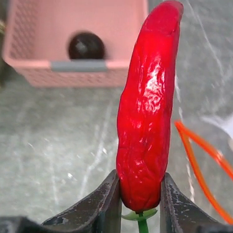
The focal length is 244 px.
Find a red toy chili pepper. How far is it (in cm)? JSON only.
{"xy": [145, 122], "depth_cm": 12.8}
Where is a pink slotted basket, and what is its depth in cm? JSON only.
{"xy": [30, 35], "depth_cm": 41.9}
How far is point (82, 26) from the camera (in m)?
0.46
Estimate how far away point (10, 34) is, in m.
0.35
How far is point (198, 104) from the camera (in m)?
0.44
